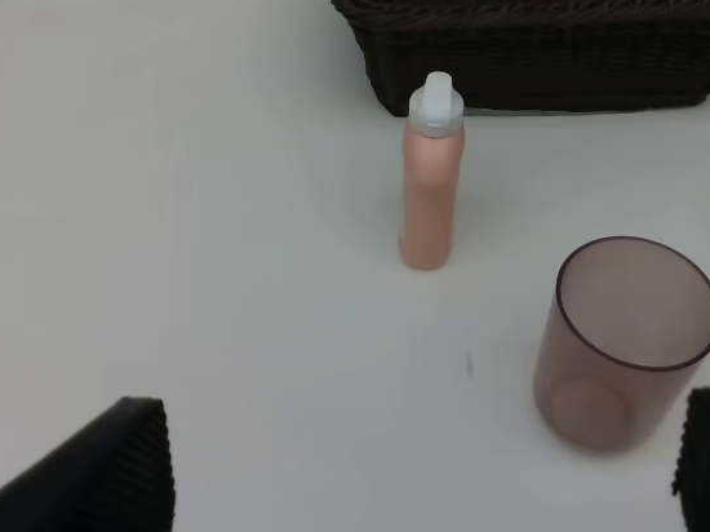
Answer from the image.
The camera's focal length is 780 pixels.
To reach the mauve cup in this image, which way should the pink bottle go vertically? down
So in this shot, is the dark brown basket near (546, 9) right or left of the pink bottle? right
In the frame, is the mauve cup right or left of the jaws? right
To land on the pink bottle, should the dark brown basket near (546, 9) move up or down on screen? down
